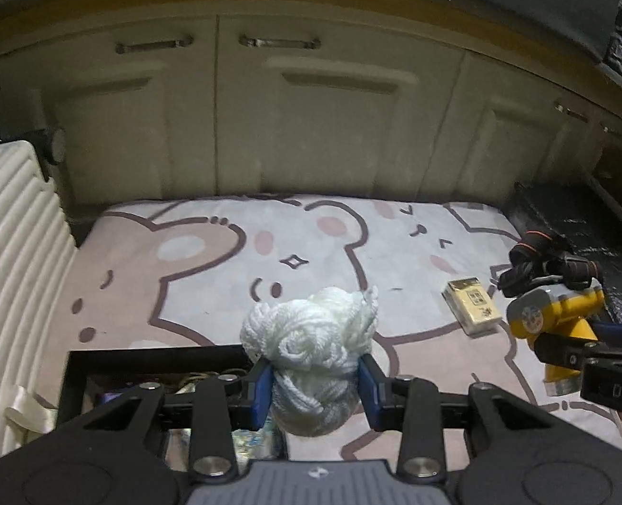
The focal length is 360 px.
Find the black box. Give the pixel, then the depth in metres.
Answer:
[151, 356], 0.282 metres

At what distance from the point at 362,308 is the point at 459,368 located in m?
0.288

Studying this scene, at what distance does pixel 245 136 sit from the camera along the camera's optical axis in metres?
0.494

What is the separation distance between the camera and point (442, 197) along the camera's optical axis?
0.618 meters

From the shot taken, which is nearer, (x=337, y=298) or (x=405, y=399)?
(x=405, y=399)

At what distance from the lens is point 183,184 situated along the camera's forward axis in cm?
53.1

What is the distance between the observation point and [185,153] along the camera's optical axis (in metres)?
0.496

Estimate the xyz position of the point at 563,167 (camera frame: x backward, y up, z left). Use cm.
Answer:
(-58.6, 18.4, -51.9)

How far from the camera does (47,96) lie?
1.237ft

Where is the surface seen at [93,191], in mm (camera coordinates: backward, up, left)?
(-502, 105, 357)

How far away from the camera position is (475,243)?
0.539m

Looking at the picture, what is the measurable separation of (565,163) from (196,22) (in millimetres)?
704

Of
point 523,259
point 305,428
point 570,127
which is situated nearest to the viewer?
point 305,428

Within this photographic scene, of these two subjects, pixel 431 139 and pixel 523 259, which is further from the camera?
pixel 431 139

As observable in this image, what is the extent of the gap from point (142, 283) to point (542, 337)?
1.373 ft

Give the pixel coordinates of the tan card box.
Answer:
[472,313]

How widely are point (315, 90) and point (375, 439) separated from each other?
435 millimetres

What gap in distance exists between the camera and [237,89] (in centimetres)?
44.3

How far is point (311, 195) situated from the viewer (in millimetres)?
562
